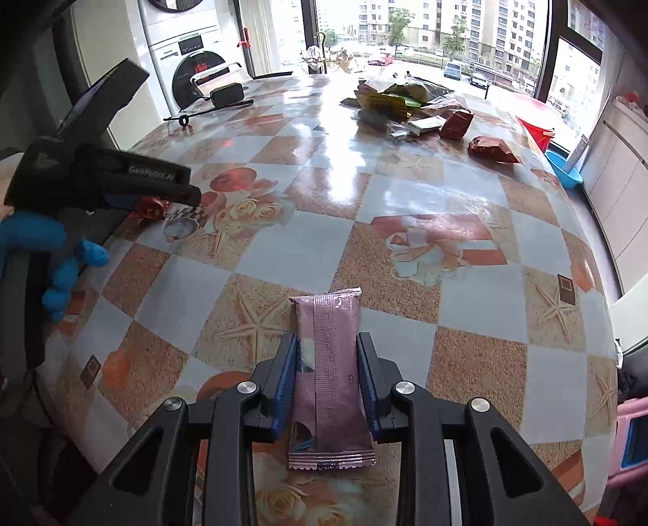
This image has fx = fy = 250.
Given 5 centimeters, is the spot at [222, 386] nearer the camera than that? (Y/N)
N
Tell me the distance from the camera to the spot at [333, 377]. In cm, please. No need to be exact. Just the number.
11
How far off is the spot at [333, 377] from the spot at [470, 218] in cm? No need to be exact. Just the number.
16
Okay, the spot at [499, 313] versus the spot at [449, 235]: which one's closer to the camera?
spot at [499, 313]
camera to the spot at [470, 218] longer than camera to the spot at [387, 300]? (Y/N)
Y
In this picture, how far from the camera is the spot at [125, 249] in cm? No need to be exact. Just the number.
19
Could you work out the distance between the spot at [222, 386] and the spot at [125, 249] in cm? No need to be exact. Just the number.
18
